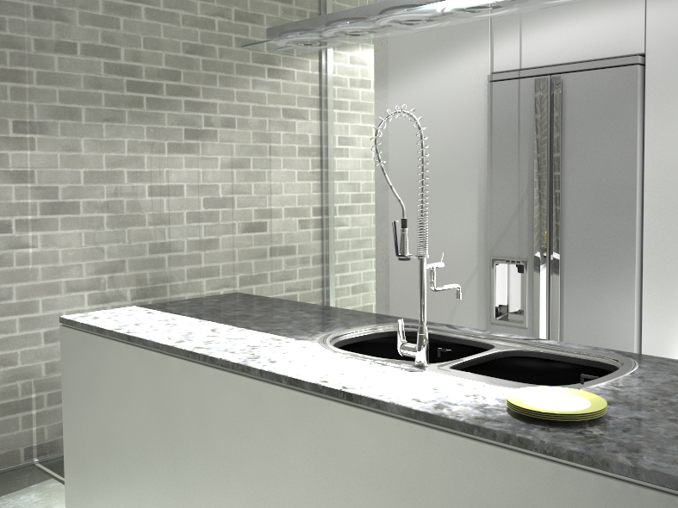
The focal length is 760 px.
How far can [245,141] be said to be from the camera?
5044 mm

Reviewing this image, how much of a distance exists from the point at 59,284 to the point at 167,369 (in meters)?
1.95

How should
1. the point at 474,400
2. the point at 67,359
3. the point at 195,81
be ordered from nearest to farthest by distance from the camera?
the point at 474,400 < the point at 67,359 < the point at 195,81

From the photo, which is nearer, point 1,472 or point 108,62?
point 1,472

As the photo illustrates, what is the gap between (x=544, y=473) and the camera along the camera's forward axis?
155 centimetres

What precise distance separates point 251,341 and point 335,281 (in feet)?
9.92

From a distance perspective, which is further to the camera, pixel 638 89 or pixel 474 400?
pixel 638 89

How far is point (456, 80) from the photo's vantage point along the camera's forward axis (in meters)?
3.90

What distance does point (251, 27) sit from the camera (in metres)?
5.02

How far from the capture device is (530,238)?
363 cm

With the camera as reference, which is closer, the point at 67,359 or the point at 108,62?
the point at 67,359

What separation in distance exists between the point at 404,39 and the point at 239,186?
1544 mm

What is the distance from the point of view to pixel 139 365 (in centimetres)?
263

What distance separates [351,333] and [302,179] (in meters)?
2.89

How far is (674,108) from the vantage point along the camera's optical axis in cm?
316

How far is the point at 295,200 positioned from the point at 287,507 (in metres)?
3.45

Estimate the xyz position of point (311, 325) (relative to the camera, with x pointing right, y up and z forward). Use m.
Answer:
(-0.10, -0.26, 2.80)

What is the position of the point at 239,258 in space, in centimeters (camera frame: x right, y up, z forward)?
(-66, -3, 507)

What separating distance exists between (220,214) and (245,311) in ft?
6.27

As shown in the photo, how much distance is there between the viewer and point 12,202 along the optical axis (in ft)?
13.0

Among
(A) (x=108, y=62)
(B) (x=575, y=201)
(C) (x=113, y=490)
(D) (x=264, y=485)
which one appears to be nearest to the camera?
(D) (x=264, y=485)

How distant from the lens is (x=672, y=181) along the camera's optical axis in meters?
3.19

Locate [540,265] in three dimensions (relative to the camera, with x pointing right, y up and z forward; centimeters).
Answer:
(94, -5, 358)
